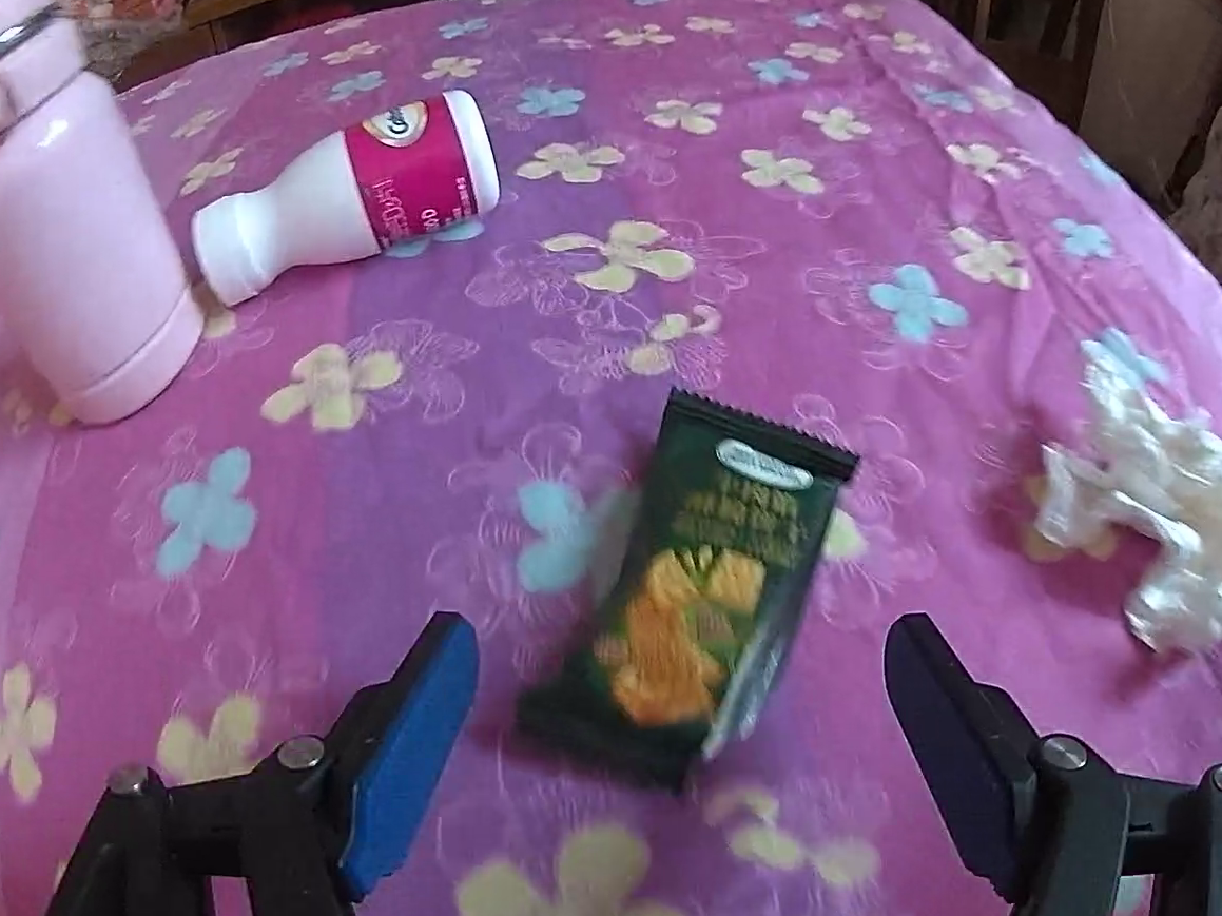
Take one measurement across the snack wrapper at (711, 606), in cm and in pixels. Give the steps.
Real size ≈ 3.9 cm
Endpoints: (622, 562), (789, 645)
Apparent size = √((789 − 622)² + (645 − 562)²) = 186 px
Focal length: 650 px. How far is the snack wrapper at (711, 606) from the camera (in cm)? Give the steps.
Distance = focal length × real size / apparent size = 650 × 3.9 / 186 = 13.6 cm
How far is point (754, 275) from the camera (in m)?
0.217
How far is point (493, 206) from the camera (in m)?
0.216
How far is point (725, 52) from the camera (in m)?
0.353
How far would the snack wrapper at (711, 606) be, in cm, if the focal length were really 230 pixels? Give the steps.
Distance = focal length × real size / apparent size = 230 × 3.9 / 186 = 4.8 cm
